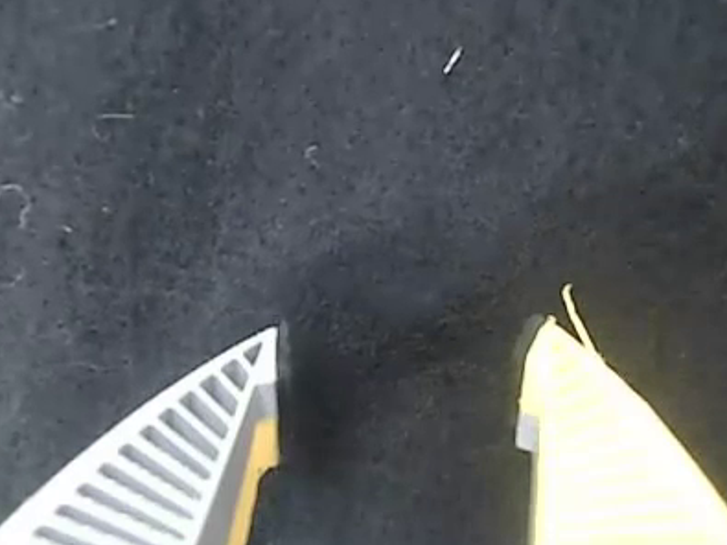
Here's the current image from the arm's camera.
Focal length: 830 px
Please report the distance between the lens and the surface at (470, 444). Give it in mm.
It's about 130mm away.
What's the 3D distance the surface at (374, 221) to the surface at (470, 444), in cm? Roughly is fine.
Straight line: 4cm.
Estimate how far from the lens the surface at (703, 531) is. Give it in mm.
87mm, roughly.
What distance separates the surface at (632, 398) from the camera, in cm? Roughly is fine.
Roughly 11cm.
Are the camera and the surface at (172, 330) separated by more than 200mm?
no
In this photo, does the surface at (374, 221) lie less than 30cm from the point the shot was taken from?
yes
